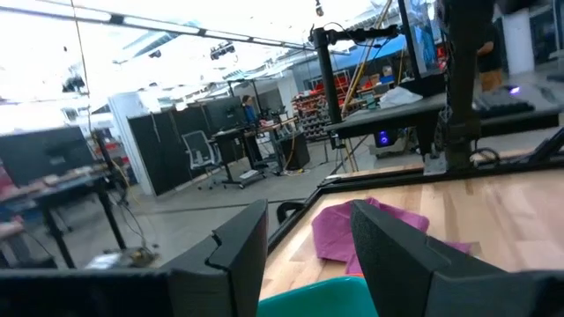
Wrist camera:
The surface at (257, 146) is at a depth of 4723 mm.
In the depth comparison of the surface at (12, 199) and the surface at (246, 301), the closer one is the surface at (246, 301).
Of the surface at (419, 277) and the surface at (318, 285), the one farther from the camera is the surface at (318, 285).
